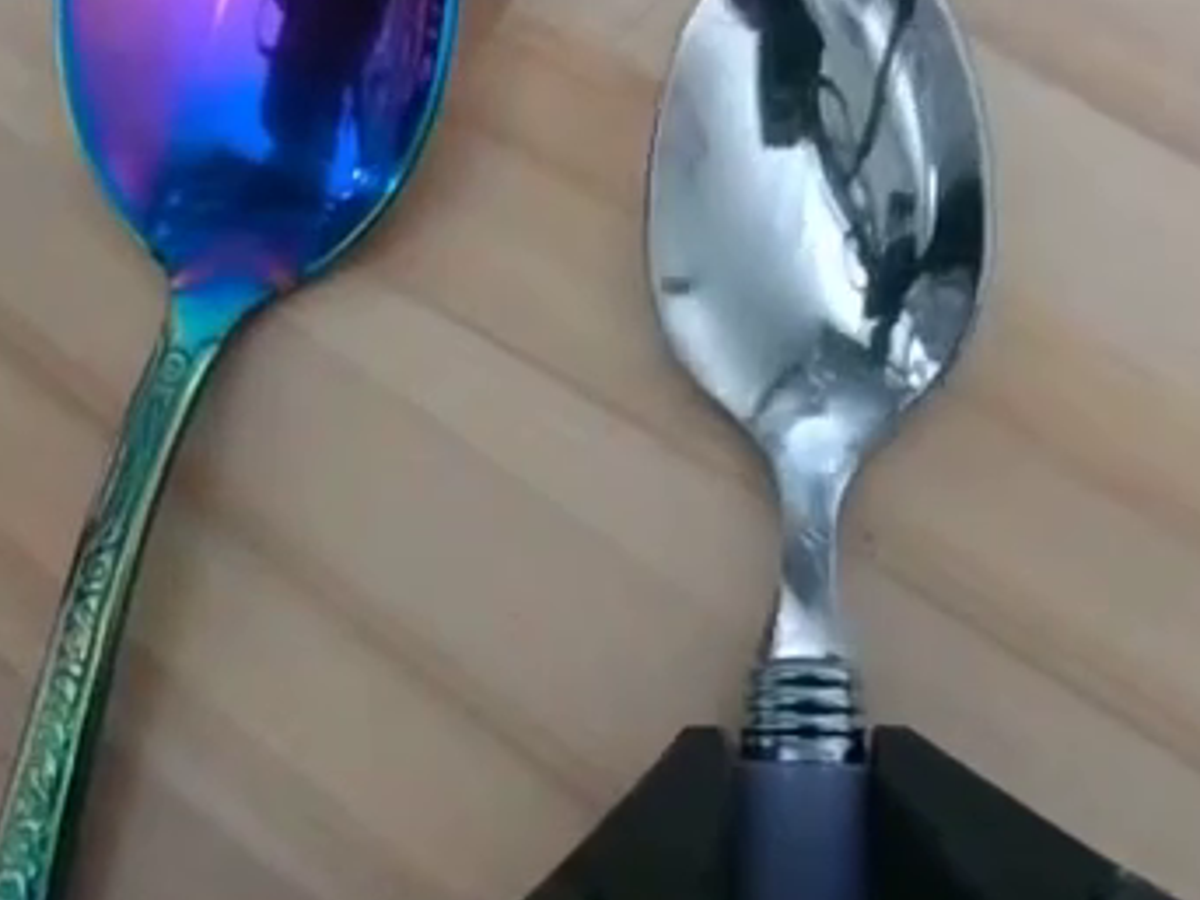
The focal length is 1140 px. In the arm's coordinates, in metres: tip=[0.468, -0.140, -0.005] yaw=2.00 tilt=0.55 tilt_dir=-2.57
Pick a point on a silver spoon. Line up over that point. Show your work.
Silver spoon: pixel (823, 187)
Where the gripper would land: (818, 772)
Gap right in the image ~ 0.001 m
Gap up in the image ~ 0.052 m
Image right, in the arm's axes = (cos(yaw), sin(yaw)) = (cos(2.00), sin(2.00)) = (-0.416, 0.909)
Image up, in the arm's axes = (-sin(yaw), cos(yaw)) = (-0.909, -0.416)
Move = gap right * image right + gap up * image up = 0.001 * (-0.416, 0.909) + 0.052 * (-0.909, -0.416) = (-0.048, -0.021) m
Goal = tip + move = (0.468, -0.140) + (-0.048, -0.021) = (0.420, -0.161) m
Distance to move = sqrt((-0.048)**2 + (-0.021)**2) = 0.052 m
Lined up already (within 0.02 m)? 0.052 >= 0.02, so no
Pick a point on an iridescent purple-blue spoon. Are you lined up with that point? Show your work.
Iridescent purple-blue spoon: pixel (253, 99)
Where the gripper would land: (818, 772)
Gap right in the image ~ -0.054 m
Gap up in the image ~ 0.063 m
Image right, in the arm's axes = (cos(yaw), sin(yaw)) = (cos(2.00), sin(2.00)) = (-0.416, 0.909)
Image up, in the arm's axes = (-sin(yaw), cos(yaw)) = (-0.909, -0.416)
Move = gap right * image right + gap up * image up = -0.054 * (-0.416, 0.909) + 0.063 * (-0.909, -0.416) = (-0.035, -0.075) m
Goal = tip + move = (0.468, -0.140) + (-0.035, -0.075) = (0.433, -0.215) m
Distance to move = sqrt((-0.035)**2 + (-0.075)**2) = 0.083 m
Lined up (within 0.02 m)? 0.083 >= 0.02, so no
